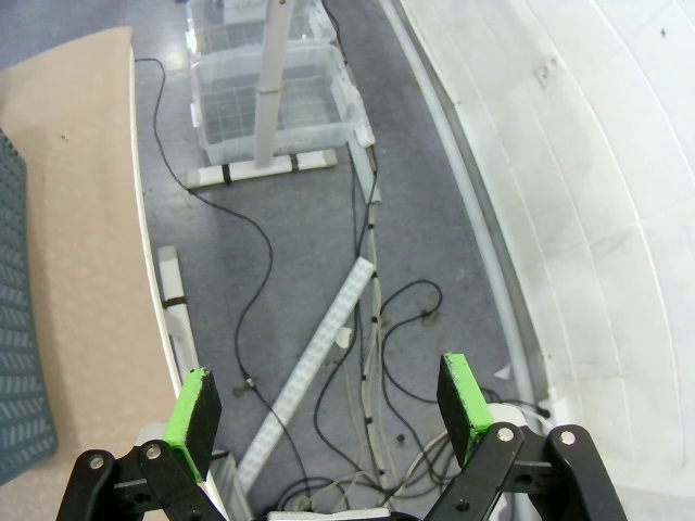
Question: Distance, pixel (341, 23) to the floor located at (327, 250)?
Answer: Taking depth into account, pixel (341, 23) and the floor located at (327, 250) are 1.05 meters apart.

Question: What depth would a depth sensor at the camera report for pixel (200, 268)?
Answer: Pixel (200, 268) sits 1.16 meters from the camera.

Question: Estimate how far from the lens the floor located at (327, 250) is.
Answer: The distance between the lens and the floor located at (327, 250) is 1.25 meters.

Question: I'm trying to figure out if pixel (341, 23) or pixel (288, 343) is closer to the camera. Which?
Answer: In the depth comparison of pixel (341, 23) and pixel (288, 343), the closer one is pixel (288, 343).

